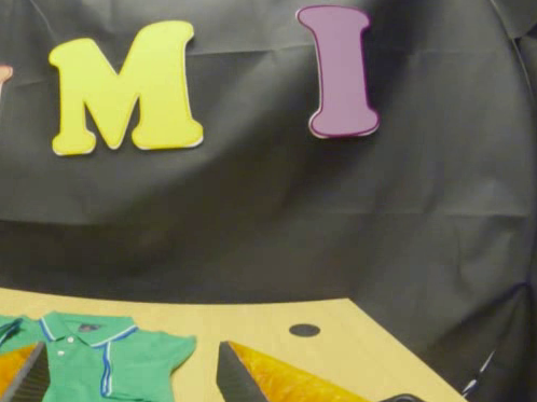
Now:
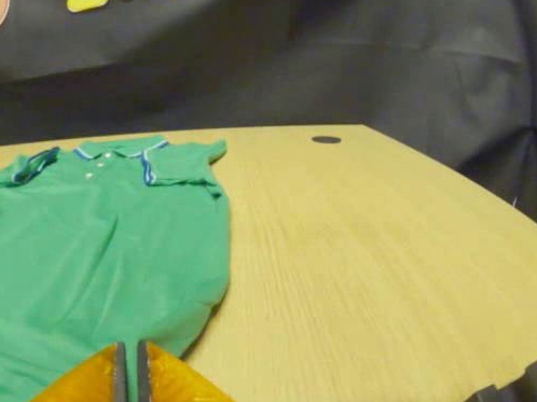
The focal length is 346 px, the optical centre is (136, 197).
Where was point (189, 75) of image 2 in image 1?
[170, 243]
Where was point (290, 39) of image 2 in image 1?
[284, 209]
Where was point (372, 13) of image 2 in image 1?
[376, 175]
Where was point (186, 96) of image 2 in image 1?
[164, 264]
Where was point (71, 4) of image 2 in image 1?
[56, 146]
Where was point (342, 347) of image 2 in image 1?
out of view
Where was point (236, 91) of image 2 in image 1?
[218, 262]
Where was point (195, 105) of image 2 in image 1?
[173, 273]
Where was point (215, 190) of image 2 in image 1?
out of view
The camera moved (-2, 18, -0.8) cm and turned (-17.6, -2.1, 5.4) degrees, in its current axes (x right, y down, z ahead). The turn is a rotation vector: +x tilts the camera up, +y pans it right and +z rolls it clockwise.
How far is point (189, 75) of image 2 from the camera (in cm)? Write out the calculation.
In image 1: (170, 243)
Lens distortion: too large to triangulate
Depth by eye ≈ 69.9 cm
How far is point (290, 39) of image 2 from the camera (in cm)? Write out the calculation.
In image 1: (284, 209)
Lens distortion: too large to triangulate
Depth by eye ≈ 59.2 cm
